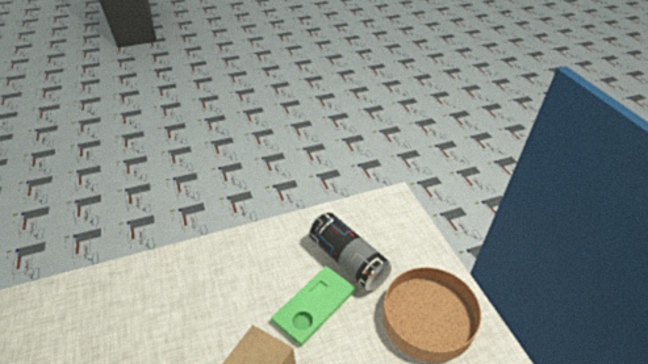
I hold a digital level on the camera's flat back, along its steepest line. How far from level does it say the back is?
47°
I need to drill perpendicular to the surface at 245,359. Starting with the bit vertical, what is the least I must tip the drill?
0°
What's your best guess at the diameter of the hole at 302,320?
2.8 centimetres
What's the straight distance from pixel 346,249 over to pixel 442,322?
16.6 centimetres
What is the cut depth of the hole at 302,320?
1.0 centimetres
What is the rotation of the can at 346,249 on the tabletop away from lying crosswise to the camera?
50°
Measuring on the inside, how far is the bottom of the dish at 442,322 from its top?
2.7 centimetres
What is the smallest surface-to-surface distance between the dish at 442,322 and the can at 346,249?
1.5 centimetres
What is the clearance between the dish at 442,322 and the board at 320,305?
4.5 centimetres
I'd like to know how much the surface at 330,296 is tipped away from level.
1°
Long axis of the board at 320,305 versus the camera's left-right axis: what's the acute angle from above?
48°
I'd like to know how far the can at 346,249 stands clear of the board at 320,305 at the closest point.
0.8 centimetres
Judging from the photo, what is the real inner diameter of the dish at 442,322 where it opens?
12.5 centimetres
